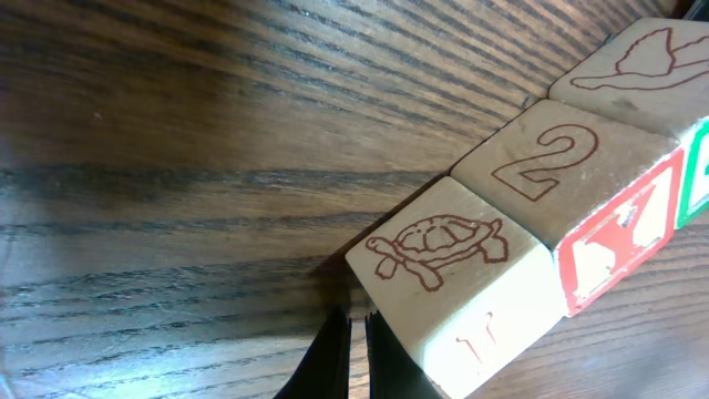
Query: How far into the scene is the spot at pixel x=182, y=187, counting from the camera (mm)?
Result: 63
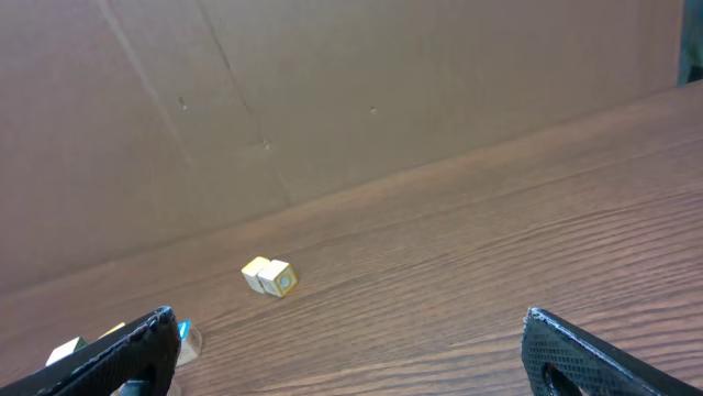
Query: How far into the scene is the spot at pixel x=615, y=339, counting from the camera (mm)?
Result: 249
